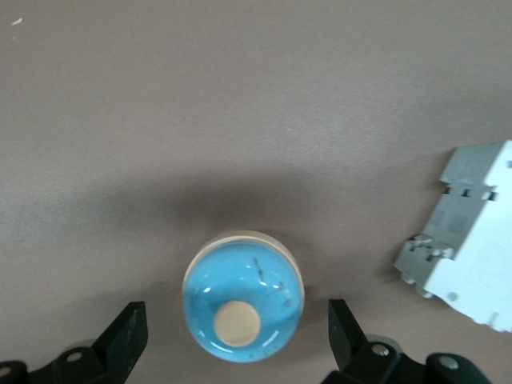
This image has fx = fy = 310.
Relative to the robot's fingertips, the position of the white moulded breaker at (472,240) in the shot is higher.
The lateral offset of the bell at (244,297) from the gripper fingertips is 0.5 centimeters right.
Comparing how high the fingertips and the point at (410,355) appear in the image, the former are higher.
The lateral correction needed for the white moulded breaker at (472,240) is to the right.
